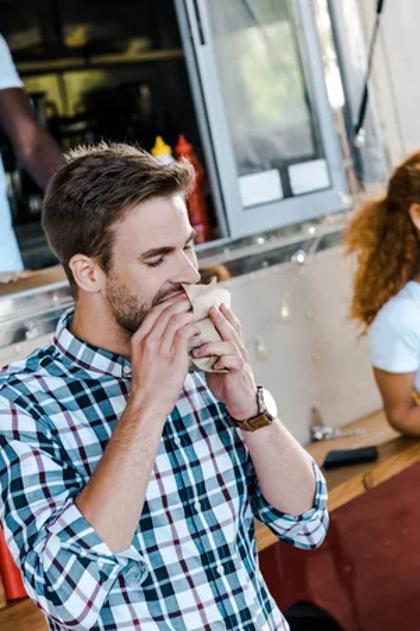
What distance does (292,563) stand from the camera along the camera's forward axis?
8.88ft

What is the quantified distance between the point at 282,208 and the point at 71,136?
2.01m

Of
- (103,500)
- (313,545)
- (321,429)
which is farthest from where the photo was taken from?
(321,429)

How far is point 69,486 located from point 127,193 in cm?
49

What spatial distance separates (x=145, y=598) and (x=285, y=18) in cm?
258

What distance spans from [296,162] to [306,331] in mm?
619

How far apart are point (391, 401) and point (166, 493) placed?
1421 mm

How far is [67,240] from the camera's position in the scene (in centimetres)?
171

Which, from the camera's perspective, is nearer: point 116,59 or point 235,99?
point 235,99

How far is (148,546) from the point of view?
5.33ft

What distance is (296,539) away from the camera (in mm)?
1826

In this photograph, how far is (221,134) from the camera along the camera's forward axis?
3.35 metres

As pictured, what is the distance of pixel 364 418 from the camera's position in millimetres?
3665

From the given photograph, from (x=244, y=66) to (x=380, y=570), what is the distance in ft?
5.70

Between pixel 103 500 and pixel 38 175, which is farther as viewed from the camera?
pixel 38 175

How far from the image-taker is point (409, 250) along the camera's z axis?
3.00 m

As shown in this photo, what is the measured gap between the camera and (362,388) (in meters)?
3.69

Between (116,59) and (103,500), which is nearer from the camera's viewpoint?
(103,500)

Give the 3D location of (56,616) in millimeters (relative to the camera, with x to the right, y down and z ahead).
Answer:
(-223, 438, 1466)

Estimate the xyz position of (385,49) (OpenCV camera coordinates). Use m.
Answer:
(0.69, -1.05, 3.96)

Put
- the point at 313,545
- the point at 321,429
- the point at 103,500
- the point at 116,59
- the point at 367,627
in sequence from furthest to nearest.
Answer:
the point at 116,59 > the point at 321,429 > the point at 367,627 > the point at 313,545 > the point at 103,500

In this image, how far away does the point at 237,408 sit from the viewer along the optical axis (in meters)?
1.71

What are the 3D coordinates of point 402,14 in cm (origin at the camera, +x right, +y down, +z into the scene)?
(78, -121, 406)
